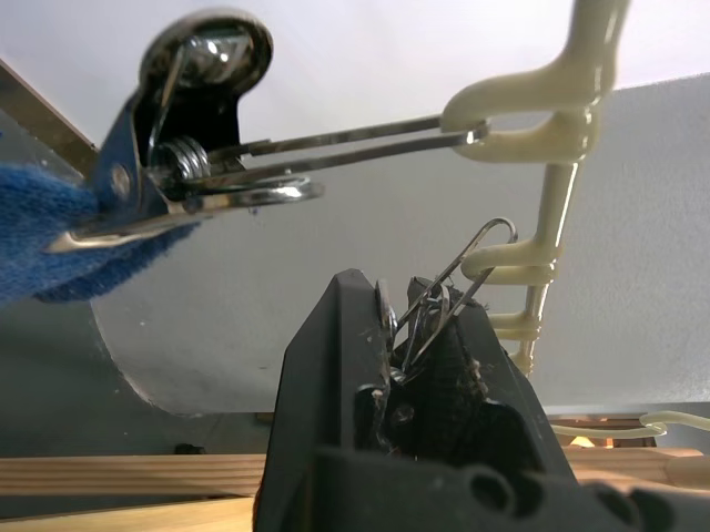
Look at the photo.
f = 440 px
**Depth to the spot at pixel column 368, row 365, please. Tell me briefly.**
The camera is 67 millimetres from the spot at pixel column 368, row 365.

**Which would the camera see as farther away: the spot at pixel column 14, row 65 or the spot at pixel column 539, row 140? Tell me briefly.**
I'd go with the spot at pixel column 14, row 65.

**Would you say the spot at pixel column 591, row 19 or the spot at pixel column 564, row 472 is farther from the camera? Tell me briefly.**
The spot at pixel column 591, row 19, by depth.

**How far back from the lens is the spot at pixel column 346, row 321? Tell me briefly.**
Roughly 75 millimetres from the viewpoint.

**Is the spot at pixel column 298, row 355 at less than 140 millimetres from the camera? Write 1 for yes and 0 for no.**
1

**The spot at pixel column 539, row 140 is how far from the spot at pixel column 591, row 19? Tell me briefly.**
It comes to 27 millimetres.

